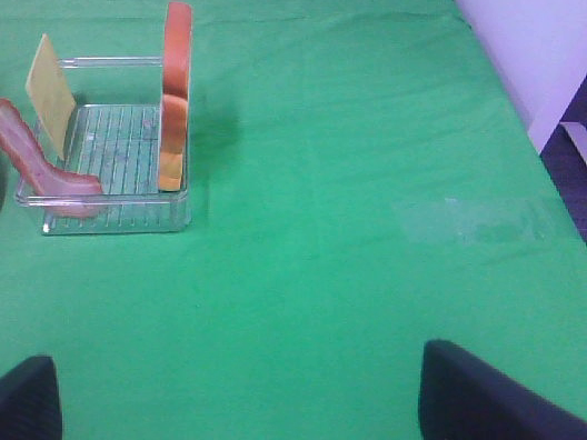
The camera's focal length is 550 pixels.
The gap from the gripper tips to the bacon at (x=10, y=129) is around 351 mm.
